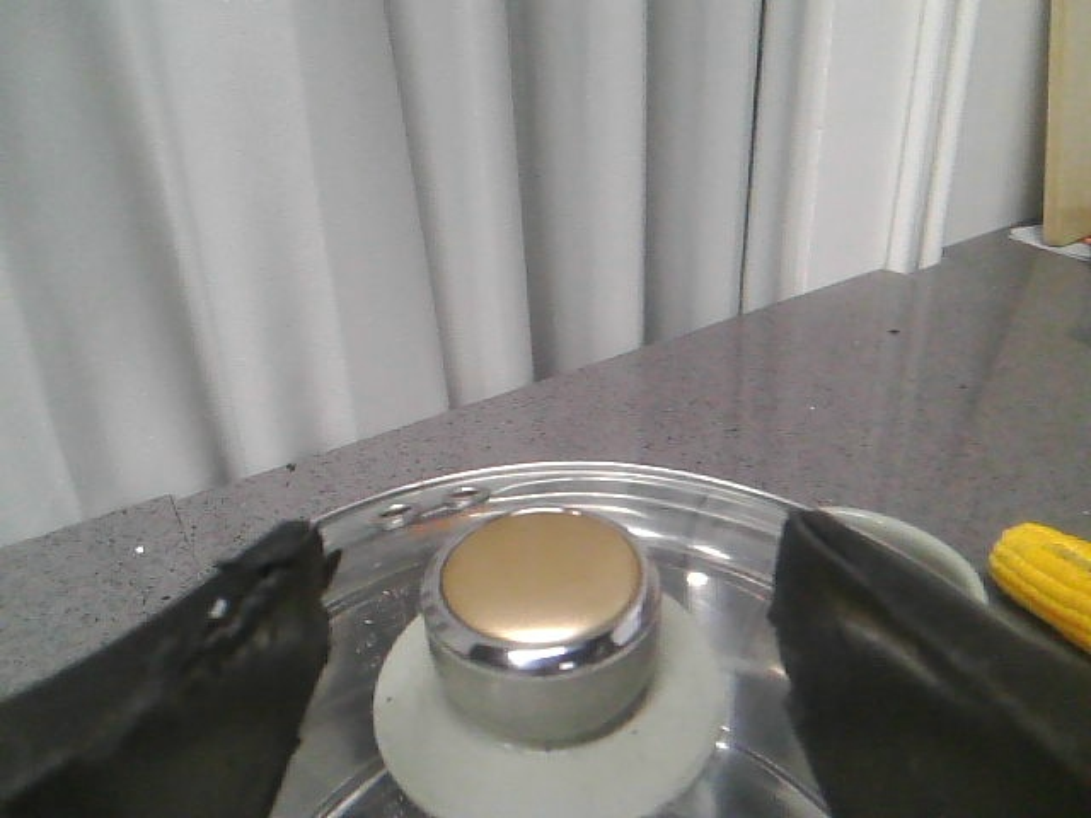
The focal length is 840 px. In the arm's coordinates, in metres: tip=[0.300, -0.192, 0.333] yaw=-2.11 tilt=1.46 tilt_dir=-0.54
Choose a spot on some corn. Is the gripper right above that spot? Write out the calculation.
Corn: pixel (1040, 563)
Where the gripper would land: (543, 815)
Error right in the picture ~ 0.229 m
Error up in the picture ~ 0.216 m
Picture right, in the arm's axes = (cos(yaw), sin(yaw)) = (cos(-2.11), sin(-2.11)) = (-0.513, -0.858)
Picture up, in the arm's axes = (-sin(yaw), cos(yaw)) = (0.858, -0.513)
Move = error right * picture right + error up * picture up = 0.229 * (-0.513, -0.858) + 0.216 * (0.858, -0.513) = (0.068, -0.307) m
Goal = tip + move = (0.300, -0.192) + (0.068, -0.307) = (0.368, -0.499) m
Distance to move = sqrt(0.068**2 + (-0.307)**2) = 0.314 m
Lined up (within 0.02 m)? 0.314 >= 0.02, so no
